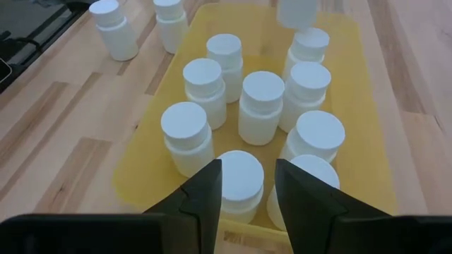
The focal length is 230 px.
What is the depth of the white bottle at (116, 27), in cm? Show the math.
Physical span ≈ 3.7 cm
Edges: (102, 35), (128, 22)
Span in the image = √((128 − 102)² + (35 − 22)²) = 29 px
Depth = focal length × physical span ÷ span in the image = 230 × 3.7 ÷ 29 = 29.3 cm
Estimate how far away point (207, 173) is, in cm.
8.7
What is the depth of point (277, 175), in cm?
10.1
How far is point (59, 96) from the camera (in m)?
0.290
